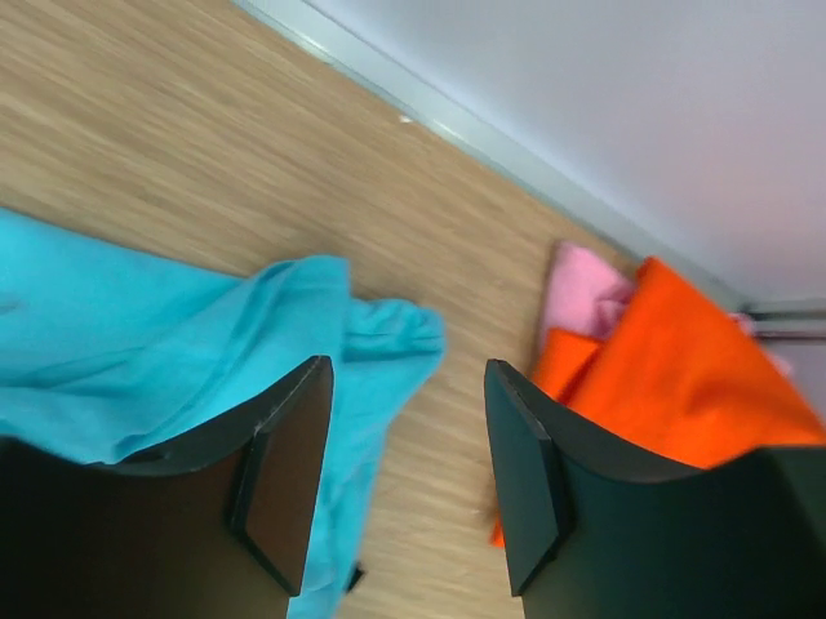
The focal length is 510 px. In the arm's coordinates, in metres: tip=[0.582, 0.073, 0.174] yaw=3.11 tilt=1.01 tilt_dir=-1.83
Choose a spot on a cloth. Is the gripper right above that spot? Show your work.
Cloth: at (130, 347)
Spot straight below the gripper: (321, 362)
Gap right in the image ≈ -0.096 m
Gap up in the image ≈ 0.007 m
Image right, in the arm's axes = (cos(yaw), sin(yaw)) = (cos(3.11), sin(3.11)) = (-1.000, 0.032)
Image up, in the arm's axes = (-sin(yaw), cos(yaw)) = (-0.032, -1.000)
Move = gap right * image right + gap up * image up = -0.096 * (-1.000, 0.032) + 0.007 * (-0.032, -1.000) = (0.096, -0.010) m
Target = tip + move = (0.582, 0.073) + (0.096, -0.010) = (0.678, 0.063) m
Length of the move = sqrt(0.096^2 + (-0.010)^2) = 0.097 m
Lined up (within 0.02 m)? 0.097 >= 0.02, so no
